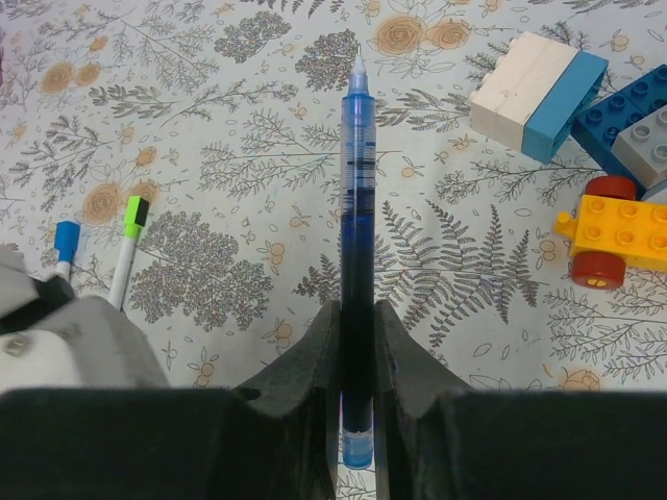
**Judging from the image, how far is the surface at column 584, row 190 from the surface at column 351, row 248?**
approximately 21.7 centimeters

**Depth-wise, the surface at column 441, row 125 or the surface at column 562, row 328: which comes first?**
the surface at column 562, row 328

**What's the depth to the surface at column 351, row 248?**
approximately 12.6 centimeters

**Report the depth value at the surface at column 370, row 75.**
approximately 35.8 centimeters

**I need to know which is nearer the camera, the surface at column 584, row 190 or the surface at column 618, row 205.**
the surface at column 618, row 205

